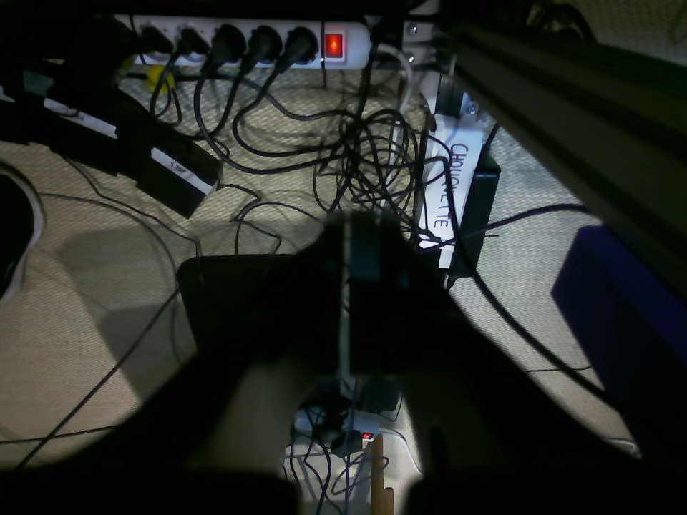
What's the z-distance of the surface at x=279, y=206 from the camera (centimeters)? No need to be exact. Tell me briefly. Roughly 65 centimetres from the viewpoint.
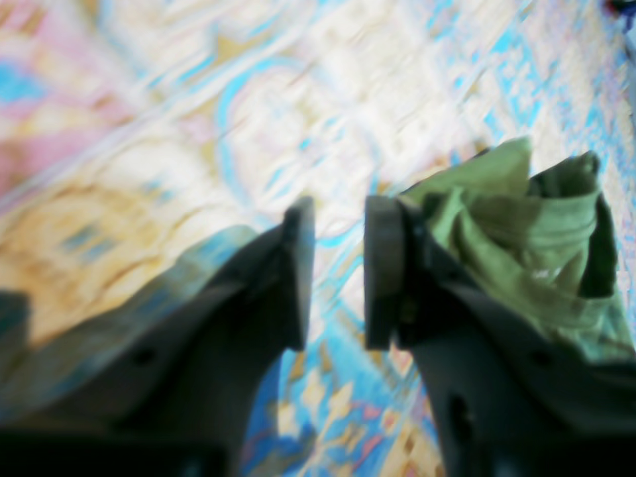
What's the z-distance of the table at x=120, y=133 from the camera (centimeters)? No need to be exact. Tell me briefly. Roughly 12 centimetres from the viewpoint.
